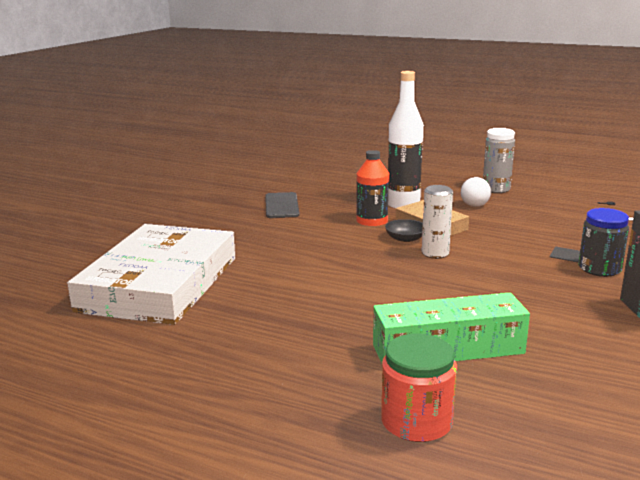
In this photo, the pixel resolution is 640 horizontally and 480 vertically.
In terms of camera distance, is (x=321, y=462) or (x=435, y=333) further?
(x=435, y=333)

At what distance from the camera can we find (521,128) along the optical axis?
2307 millimetres

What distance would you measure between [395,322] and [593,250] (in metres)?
0.48

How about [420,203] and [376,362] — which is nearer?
[376,362]

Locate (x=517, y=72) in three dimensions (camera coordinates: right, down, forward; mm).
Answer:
(907, -770, 3280)

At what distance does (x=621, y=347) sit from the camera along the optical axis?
41.89 inches

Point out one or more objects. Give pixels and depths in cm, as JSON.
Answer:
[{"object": "jar", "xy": [418, 387], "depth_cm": 83.3}]

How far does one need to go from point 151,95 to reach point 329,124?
900mm

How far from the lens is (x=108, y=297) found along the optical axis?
1.16m

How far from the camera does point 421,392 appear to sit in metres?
0.83

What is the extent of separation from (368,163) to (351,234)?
0.15 m

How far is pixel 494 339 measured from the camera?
103.2 centimetres

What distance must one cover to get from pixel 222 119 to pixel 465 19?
2.42m

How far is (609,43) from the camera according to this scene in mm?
4052

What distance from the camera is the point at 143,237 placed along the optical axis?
1.34 meters

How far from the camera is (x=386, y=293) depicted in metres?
1.24

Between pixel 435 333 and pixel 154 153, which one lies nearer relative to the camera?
pixel 435 333

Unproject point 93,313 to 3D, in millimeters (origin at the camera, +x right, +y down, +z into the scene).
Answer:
(-374, 121, 1180)
